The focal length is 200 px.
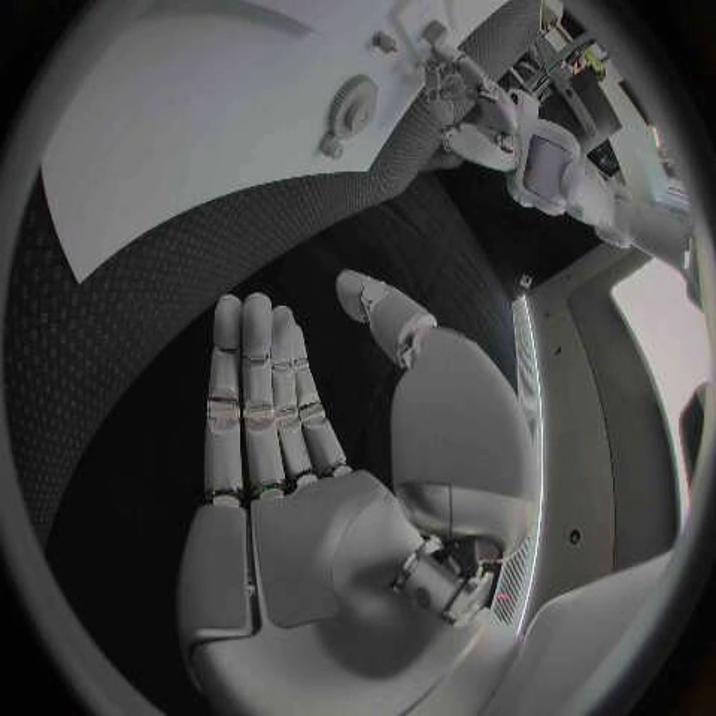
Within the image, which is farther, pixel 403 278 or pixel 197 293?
pixel 403 278

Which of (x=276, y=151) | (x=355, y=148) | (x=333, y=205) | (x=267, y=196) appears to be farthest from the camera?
(x=333, y=205)

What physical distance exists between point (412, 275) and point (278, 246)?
3.142ft

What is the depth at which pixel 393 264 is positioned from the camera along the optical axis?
3.312ft

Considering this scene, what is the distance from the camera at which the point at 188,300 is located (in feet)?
0.56

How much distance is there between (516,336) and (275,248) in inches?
108.23

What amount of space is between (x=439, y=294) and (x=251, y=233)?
1208mm

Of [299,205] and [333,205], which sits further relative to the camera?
[333,205]

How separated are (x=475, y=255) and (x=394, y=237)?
1293 millimetres

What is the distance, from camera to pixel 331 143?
0.16 meters

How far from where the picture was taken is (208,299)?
20.0 centimetres

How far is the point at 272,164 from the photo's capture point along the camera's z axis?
5.54 inches

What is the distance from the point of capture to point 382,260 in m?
0.97

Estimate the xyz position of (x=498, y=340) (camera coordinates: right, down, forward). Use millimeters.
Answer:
(1402, -128, 1613)

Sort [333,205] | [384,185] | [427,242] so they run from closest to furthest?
[333,205], [384,185], [427,242]

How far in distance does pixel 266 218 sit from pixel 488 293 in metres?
2.19

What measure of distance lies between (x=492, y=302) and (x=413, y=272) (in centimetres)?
130.1

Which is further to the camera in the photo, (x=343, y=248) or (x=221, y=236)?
(x=343, y=248)

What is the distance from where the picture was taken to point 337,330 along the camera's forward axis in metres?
0.74

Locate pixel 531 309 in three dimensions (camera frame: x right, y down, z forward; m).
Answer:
(2.342, -0.500, 1.965)

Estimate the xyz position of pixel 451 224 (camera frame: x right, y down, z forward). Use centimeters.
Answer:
(95.2, -101.5, 162.5)

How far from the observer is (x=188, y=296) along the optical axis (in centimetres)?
16.6

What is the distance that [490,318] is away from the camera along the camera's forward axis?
1.59 meters
